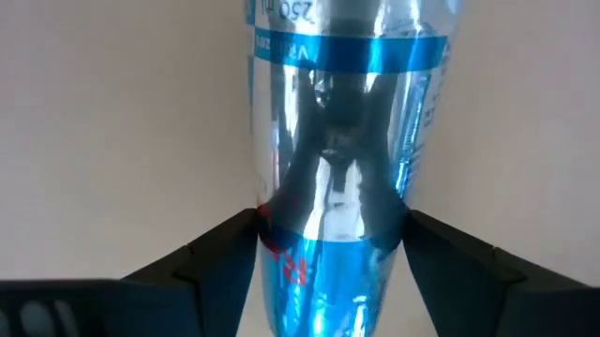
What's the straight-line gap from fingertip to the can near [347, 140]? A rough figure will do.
4 centimeters
